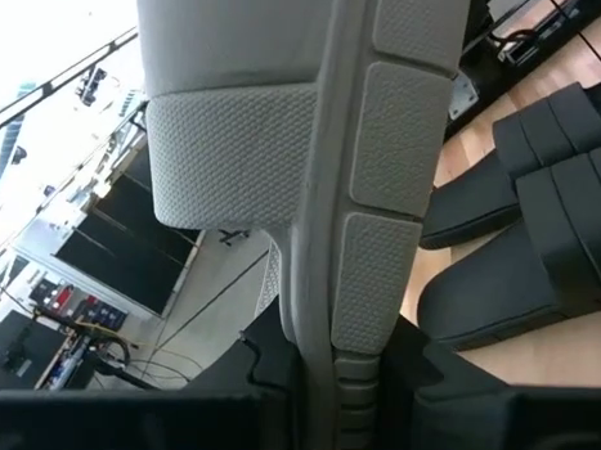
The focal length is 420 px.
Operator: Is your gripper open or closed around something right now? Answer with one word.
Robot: Closed
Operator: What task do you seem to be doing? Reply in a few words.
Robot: Handling footwear
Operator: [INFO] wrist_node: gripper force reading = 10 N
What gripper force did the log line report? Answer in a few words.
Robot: 10 N
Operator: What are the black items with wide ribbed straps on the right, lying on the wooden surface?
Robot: They are a pair of black slide sandals.
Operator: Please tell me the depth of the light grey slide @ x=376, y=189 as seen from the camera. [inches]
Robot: 2.8
